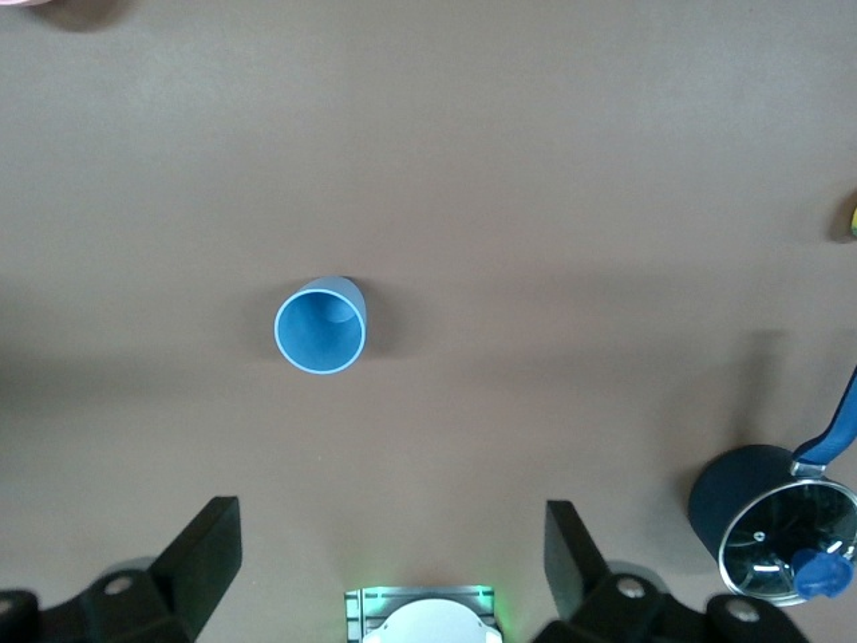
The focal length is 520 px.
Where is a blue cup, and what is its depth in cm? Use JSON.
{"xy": [319, 324], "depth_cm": 53.8}
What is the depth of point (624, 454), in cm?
62.5
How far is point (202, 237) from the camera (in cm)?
52.4
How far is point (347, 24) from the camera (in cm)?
47.0
